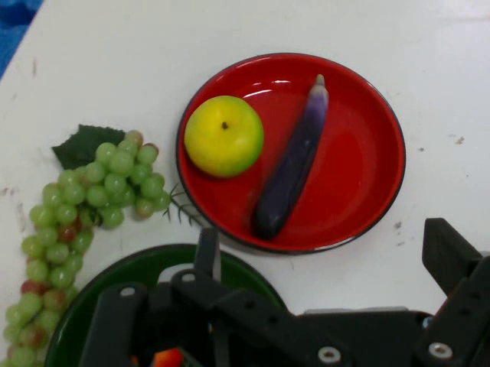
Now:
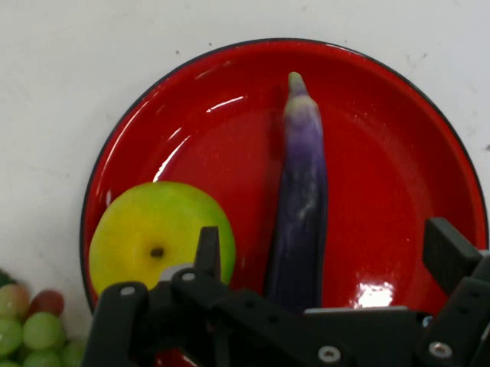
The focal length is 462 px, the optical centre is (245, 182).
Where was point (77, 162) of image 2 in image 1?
[183, 95]
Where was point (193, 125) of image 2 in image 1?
[255, 90]
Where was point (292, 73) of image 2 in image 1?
[319, 74]
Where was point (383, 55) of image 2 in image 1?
[373, 87]
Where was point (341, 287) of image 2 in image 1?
[315, 193]
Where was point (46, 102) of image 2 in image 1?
[174, 60]
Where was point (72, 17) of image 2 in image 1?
[202, 23]
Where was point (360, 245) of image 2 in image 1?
[331, 176]
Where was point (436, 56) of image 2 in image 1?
[404, 96]
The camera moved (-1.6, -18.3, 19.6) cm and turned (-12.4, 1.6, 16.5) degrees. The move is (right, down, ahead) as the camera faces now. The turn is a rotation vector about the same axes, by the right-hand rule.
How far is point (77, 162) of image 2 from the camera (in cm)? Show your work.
In image 1: (183, 95)
Lens distortion: small
Corrected for the turn = (183, 95) rotated by (12.4, -1.6, -16.5) degrees = (127, 11)
Parallax in y = 11 − 162 = -151 px
Pixels from centre = 11 − 182 = -171 px
Depth = (focal length × move down − pixels from centre × move ahead) ÷ parallax = (462 × (-18.3) − (-171) × 19.6) ÷ (-151) = (-8454.6 − (-3351.6)) ÷ (-151) = -5103 ÷ (-151) = 33.8 cm
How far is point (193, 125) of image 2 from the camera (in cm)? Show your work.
In image 1: (255, 90)
Lens distortion: small
Corrected for the turn = (255, 90) rotated by (12.4, -1.6, -16.5) degrees = (199, -16)
Parallax in y = -16 − 125 = -141 px
Pixels from centre = -16 − 182 = -198 px
Depth = (focal length × move down − pixels from centre × move ahead) ÷ parallax = (462 × (-18.3) − (-198) × 19.6) ÷ (-141) = (-8454.6 − (-3880.8)) ÷ (-141) = -4573.8 ÷ (-141) = 32.4 cm
